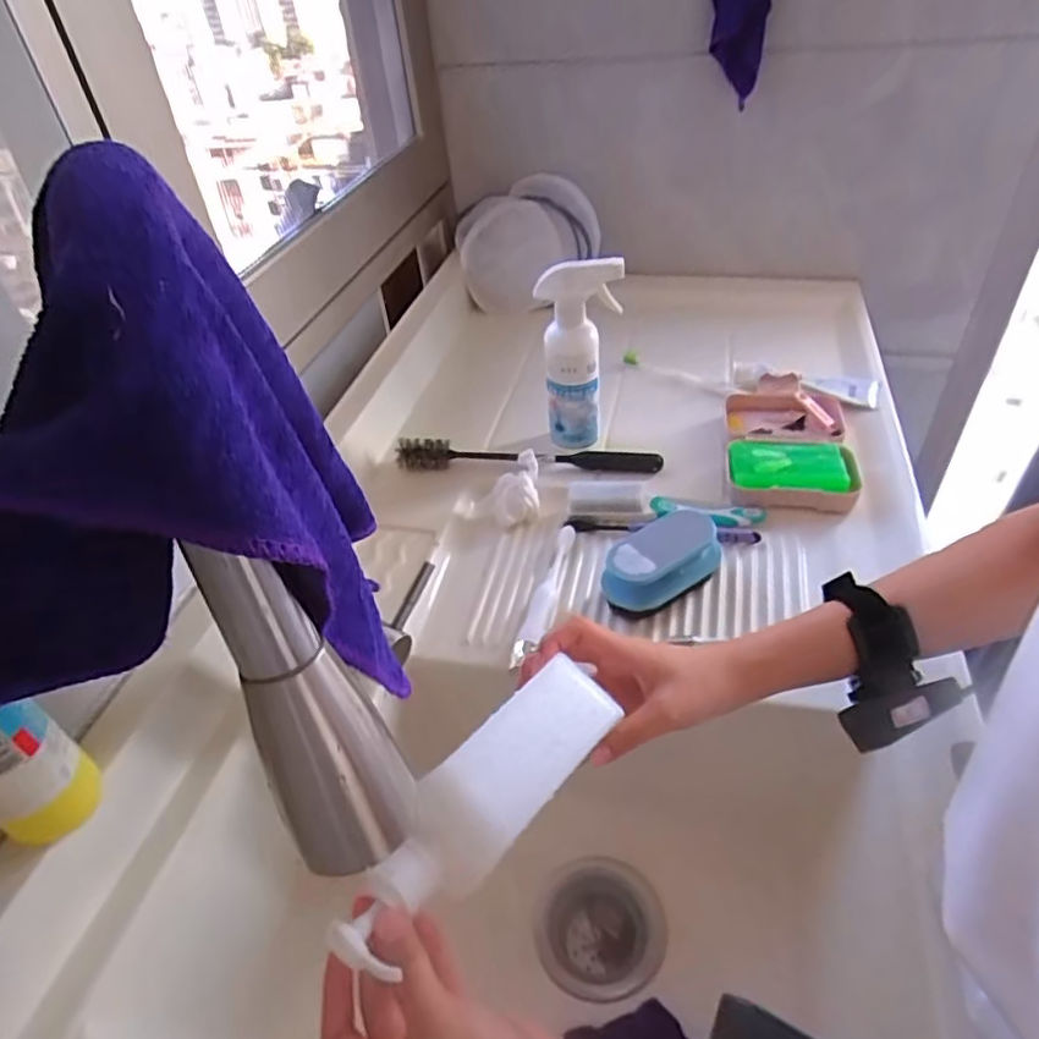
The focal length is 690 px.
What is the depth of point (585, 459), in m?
0.726
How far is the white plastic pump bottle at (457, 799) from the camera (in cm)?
37.1
